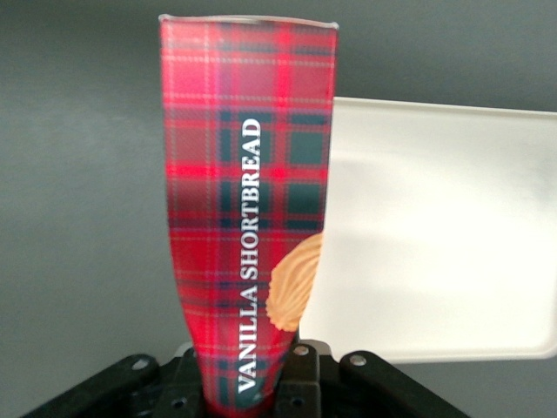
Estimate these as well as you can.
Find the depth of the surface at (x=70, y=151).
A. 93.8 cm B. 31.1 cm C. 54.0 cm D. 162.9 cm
B. 31.1 cm
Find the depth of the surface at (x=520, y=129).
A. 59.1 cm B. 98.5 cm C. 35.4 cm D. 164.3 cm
C. 35.4 cm
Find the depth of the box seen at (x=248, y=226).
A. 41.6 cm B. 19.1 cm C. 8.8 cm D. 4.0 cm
C. 8.8 cm
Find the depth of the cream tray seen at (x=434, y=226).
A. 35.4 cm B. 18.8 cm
A. 35.4 cm
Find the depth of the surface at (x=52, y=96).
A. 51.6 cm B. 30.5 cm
B. 30.5 cm
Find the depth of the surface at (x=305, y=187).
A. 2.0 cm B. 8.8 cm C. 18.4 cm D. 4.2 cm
B. 8.8 cm
